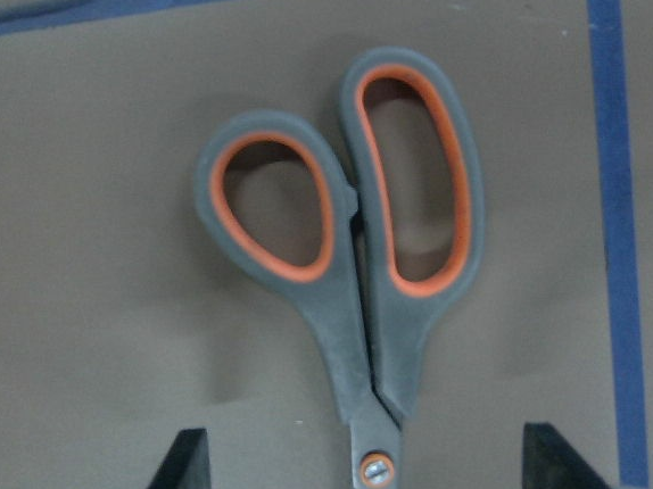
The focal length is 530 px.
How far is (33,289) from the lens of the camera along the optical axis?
0.493 ft

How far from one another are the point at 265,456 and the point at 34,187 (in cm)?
10.4

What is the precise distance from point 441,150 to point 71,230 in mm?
108

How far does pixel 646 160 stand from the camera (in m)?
0.159

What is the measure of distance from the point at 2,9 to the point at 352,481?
0.553 feet

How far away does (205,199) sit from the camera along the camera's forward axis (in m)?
0.144

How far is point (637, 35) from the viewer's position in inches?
6.04

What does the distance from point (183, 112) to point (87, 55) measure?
1.16 inches

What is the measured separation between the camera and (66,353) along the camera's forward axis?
0.504 ft

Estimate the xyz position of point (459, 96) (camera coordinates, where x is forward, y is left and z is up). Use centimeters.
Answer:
(15.2, -3.8, 4.3)

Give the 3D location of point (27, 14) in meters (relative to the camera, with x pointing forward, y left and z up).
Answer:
(0.140, 0.080, 0.062)

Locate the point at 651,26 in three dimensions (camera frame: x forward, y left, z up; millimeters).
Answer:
(153, -94, 63)

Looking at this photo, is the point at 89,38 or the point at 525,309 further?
the point at 525,309

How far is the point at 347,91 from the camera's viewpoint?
0.146 metres

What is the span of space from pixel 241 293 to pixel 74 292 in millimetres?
48

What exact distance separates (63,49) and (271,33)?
0.056 meters

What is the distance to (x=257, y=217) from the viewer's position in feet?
0.499

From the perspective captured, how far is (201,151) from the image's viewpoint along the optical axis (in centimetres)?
14.5

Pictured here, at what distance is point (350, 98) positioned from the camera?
0.146 meters
